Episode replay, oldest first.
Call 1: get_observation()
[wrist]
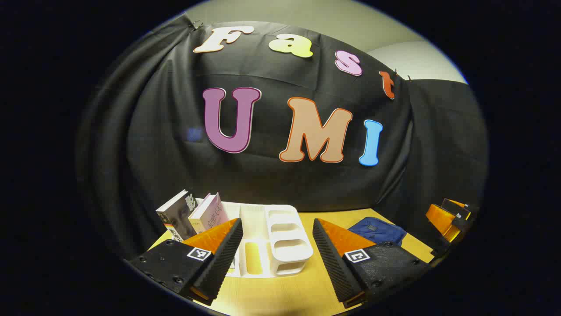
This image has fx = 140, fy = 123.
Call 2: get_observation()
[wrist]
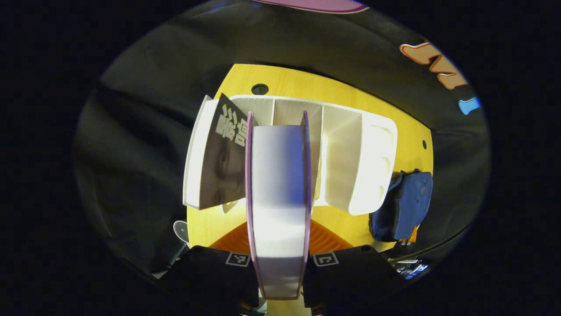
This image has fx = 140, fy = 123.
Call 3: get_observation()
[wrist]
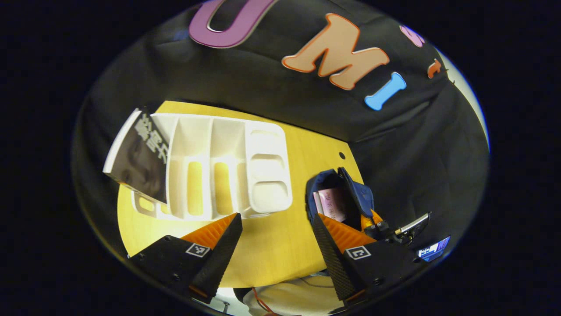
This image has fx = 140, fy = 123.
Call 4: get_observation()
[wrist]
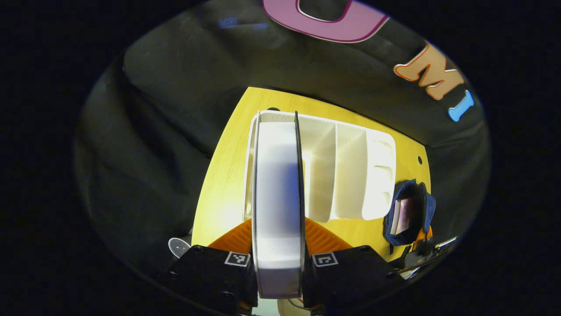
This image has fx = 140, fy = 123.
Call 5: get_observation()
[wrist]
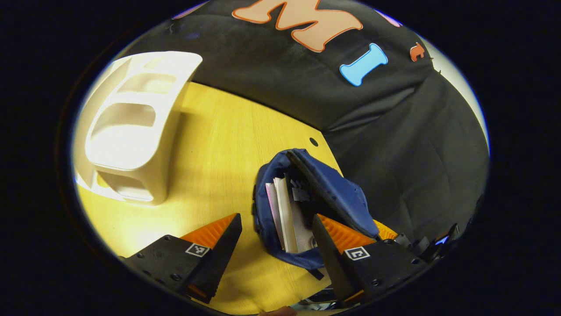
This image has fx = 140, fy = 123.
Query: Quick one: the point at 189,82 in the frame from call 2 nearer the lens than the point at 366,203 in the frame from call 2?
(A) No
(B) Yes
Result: A
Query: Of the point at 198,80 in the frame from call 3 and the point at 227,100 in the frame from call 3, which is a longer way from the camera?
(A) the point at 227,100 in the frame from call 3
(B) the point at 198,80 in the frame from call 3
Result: A
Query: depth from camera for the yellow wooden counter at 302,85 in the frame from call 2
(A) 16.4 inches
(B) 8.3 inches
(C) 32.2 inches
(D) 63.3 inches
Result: A
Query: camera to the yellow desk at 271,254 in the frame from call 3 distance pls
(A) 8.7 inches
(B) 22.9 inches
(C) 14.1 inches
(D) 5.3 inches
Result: C
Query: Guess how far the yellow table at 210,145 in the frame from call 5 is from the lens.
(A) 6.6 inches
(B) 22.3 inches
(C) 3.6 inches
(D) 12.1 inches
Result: D
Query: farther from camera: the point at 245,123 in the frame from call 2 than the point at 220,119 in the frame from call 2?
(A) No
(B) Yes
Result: B
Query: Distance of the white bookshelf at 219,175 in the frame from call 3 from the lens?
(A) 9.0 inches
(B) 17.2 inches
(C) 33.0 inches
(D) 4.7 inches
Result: B
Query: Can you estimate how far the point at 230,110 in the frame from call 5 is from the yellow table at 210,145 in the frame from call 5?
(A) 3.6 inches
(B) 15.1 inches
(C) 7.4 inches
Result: C
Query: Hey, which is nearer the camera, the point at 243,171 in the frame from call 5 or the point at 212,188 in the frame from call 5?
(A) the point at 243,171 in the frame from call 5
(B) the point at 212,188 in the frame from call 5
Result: B
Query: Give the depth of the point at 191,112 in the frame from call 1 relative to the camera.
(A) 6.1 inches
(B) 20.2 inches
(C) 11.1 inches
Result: B
